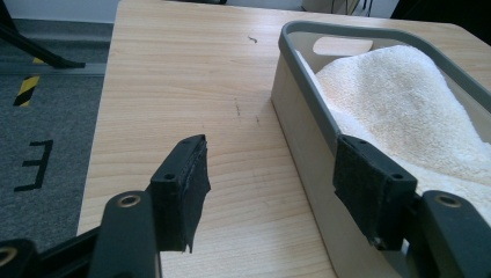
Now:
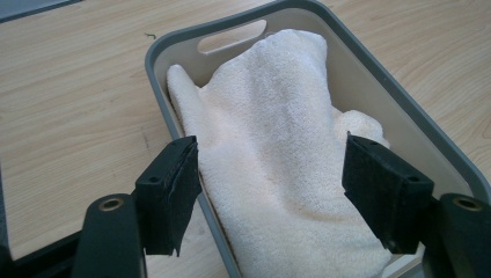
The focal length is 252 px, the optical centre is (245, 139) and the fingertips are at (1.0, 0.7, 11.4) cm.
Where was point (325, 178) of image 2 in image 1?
[465, 146]
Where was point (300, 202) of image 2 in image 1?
[435, 164]
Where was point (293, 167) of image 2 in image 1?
[424, 136]
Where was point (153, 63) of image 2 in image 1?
[287, 35]
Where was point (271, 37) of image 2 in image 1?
[387, 48]
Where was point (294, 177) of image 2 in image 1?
[425, 144]
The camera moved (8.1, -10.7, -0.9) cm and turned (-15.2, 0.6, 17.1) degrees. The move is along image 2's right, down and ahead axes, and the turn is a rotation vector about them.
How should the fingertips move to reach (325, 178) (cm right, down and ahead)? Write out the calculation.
Match in image 1: (465, 146)
Lens distortion: small
With the camera's turn undone = (465, 146) rotated by (15.2, -0.6, -17.1) degrees = (456, 10)
Parallax in y = 10 - 178 = -168 px
Pixels from centre = 10 - 139 = -129 px
Depth = (focal length * move down - pixels from centre * move ahead) / parallax = (252 * (-10.7) - (-129) * (-0.9)) / (-168) = (-2696.4 - 116.1) / (-168) = -2812.5 / (-168) = 16.7 cm
Right of the camera = (x - centre x) * depth / focal length = (325 - 245) * 16.7 / 252 = 5.3 cm
Down from the camera = (y - centre y) * depth / focal length = (178 - 139) * 16.7 / 252 = 2.6 cm
Offset = (right, down, depth) - fingertips = (5.3, 2.6, 16.7) - (1.0, 0.7, 11.4) = (4.3, 1.9, 5.3) cm
If I closed now, would that point be between the fingertips? no
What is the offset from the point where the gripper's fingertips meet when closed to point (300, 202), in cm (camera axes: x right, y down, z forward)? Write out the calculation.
Match in image 1: (435, 164)
Lens distortion: small
With the camera's turn undone = (435, 164) rotated by (15.2, -0.6, -17.1) degrees = (427, 39)
Parallax in y = 39 - 202 = -163 px
Pixels from centre = 39 - 139 = -100 px
Depth = (focal length * move down - pixels from centre * move ahead) / parallax = (252 * (-10.7) - (-100) * (-0.9)) / (-163) = (-2696.4 - 90) / (-163) = -2786.4 / (-163) = 17.1 cm
Right of the camera = (x - centre x) * depth / focal length = (300 - 245) * 17.1 / 252 = 3.7 cm
Down from the camera = (y - centre y) * depth / focal length = (202 - 139) * 17.1 / 252 = 4.3 cm
Offset = (right, down, depth) - fingertips = (3.7, 4.3, 17.1) - (1.0, 0.7, 11.4) = (2.7, 3.6, 5.7) cm
If I closed now, would that point be between the fingertips? no
